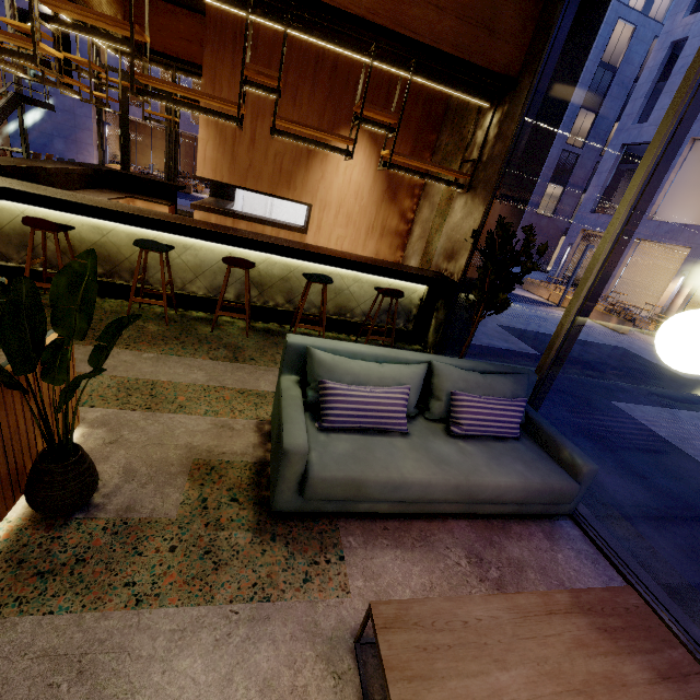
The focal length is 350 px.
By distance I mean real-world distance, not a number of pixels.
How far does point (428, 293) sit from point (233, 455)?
12.8 feet

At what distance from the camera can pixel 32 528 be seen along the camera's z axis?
1.84 meters

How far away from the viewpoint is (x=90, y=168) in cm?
721

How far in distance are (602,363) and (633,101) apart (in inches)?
860

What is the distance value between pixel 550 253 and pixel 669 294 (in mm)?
20010

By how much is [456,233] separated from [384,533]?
4400mm

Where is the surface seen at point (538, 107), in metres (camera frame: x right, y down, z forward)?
(2.26, -2.90, 4.18)

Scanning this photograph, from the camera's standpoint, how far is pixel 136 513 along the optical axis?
80.7 inches

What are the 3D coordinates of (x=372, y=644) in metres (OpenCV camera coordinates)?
(0.11, 1.46, 1.73)

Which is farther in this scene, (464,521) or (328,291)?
(328,291)

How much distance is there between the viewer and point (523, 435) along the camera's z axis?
9.87 ft

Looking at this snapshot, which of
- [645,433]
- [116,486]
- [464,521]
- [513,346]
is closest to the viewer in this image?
[116,486]

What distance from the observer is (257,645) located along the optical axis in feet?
5.31

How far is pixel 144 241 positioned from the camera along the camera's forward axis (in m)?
3.89

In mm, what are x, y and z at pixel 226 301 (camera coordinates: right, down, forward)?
(-1744, -690, 4961)

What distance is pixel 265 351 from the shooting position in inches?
169

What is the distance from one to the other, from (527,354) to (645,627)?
23.1 feet

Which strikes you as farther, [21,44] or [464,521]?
[21,44]

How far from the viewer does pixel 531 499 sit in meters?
2.49

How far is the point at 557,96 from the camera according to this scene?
13.9 feet

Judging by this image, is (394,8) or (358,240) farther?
(358,240)

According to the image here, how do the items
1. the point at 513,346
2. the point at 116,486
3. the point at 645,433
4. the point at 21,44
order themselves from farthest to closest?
the point at 513,346
the point at 645,433
the point at 21,44
the point at 116,486

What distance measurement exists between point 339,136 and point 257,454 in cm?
388
